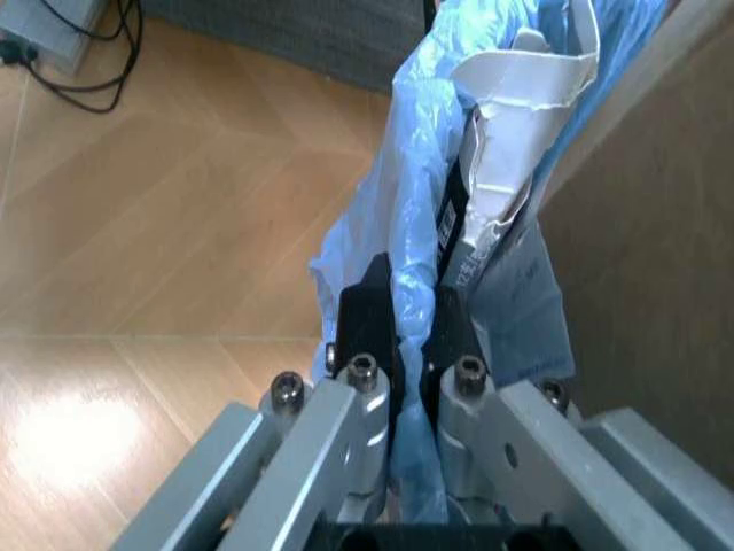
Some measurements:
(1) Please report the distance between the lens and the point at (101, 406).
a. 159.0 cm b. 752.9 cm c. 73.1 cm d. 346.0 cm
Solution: c
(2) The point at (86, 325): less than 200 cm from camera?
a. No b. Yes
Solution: b
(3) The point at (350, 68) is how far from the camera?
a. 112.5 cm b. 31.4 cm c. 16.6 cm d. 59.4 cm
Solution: a
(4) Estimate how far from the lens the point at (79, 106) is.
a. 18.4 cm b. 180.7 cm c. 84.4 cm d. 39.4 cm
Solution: c
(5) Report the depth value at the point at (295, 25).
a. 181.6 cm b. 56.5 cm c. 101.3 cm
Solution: c
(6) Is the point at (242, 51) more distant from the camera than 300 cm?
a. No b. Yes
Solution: a
